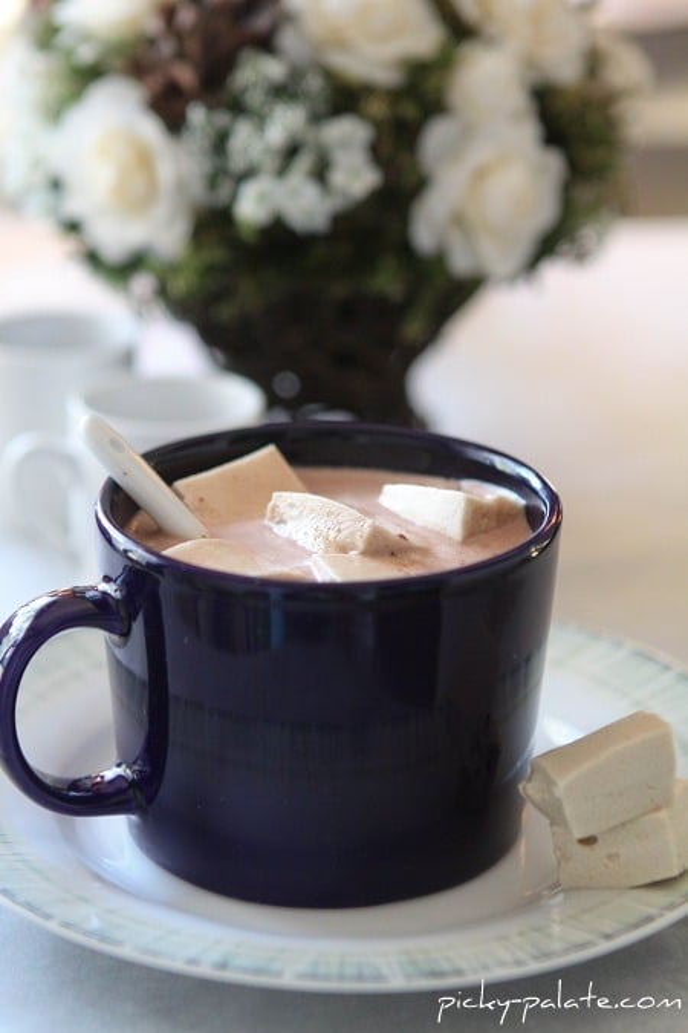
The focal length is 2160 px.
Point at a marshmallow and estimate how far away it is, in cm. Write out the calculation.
Position in the image: (606, 776)
Edge pixels: (534, 805), (673, 746)
Span in pixels = √((673 − 534)² + (805 − 746)²) = 151 px
Actual span ≈ 3.1 cm
Distance from the camera = focal length × actual span ÷ span in pixels = 2160 × 3.1 ÷ 151 = 44.3 cm
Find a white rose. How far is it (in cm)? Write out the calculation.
Position in the image: (123, 175)
Edge pixels: (89, 87), (162, 257)
Span in pixels = √((162 − 89)² + (257 − 87)²) = 185 px
Actual span ≈ 5.4 cm
Distance from the camera = focal length × actual span ÷ span in pixels = 2160 × 5.4 ÷ 185 = 63.0 cm
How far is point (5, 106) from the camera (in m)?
0.688
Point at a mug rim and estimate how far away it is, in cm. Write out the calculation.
Position in the image: (338, 589)
Edge pixels: (95, 516), (558, 507)
Span in pixels = √((558 − 95)² + (516 − 507)²) = 463 px
Actual span ≈ 9.5 cm
Distance from the camera = focal length × actual span ÷ span in pixels = 2160 × 9.5 ÷ 463 = 44.3 cm
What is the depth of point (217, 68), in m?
0.636
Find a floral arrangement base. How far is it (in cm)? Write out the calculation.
Position in the image: (323, 357)
Edge pixels: (185, 317), (405, 372)
Span in pixels = √((405 − 185)² + (372 − 317)²) = 227 px
Actual span ≈ 7.1 cm
Distance from the camera = focal length × actual span ÷ span in pixels = 2160 × 7.1 ÷ 227 = 67.6 cm
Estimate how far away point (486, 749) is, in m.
0.449
